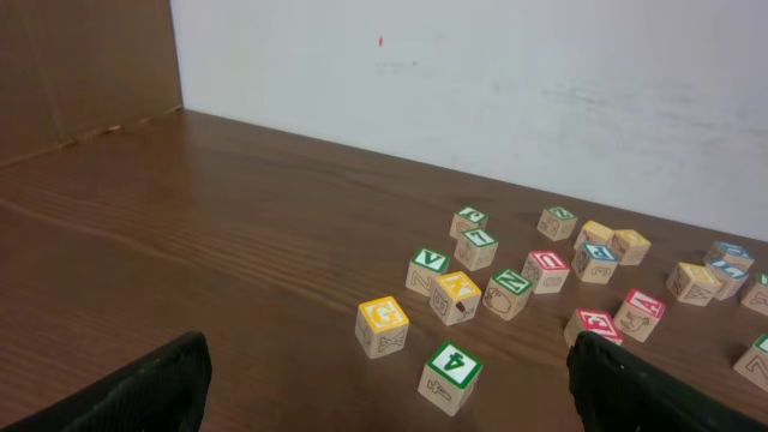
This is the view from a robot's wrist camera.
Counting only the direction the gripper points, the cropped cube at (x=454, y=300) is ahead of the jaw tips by 18.3 cm.
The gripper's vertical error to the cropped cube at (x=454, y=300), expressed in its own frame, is 12.8 cm down.
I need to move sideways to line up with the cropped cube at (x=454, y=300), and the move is 5.5 cm to the right.
